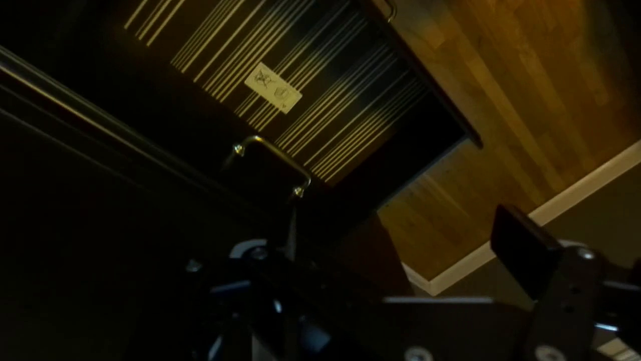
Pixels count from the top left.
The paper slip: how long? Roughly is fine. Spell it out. ninety-eight millimetres
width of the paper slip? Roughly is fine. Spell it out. fifty millimetres
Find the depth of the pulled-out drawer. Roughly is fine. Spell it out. seven hundred sixty millimetres
